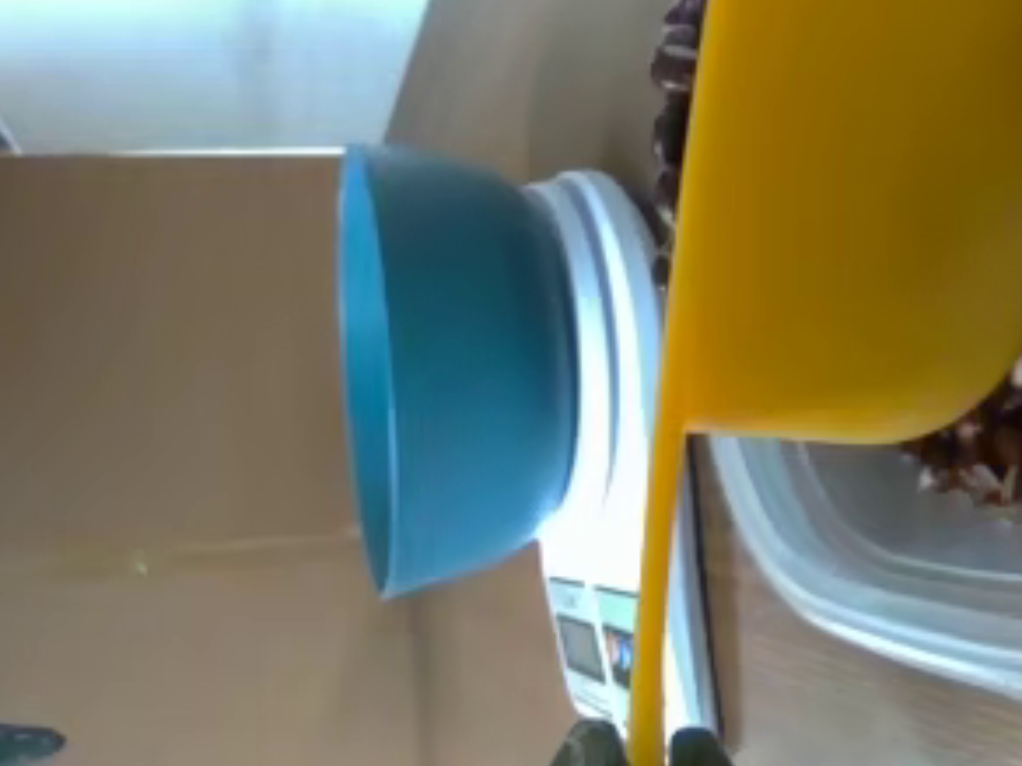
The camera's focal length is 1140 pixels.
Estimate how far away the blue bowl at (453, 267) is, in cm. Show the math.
True span ≈ 14.2 cm
Edges: (446, 163), (472, 572)
Span in the image = √((472 − 446)² + (572 − 163)²) = 410 px
Distance from the camera = focal length × true span / span in the image = 1140 × 14.2 / 410 = 39.5 cm
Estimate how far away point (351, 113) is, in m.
1.142
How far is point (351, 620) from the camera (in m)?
1.194
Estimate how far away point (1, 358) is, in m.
1.112
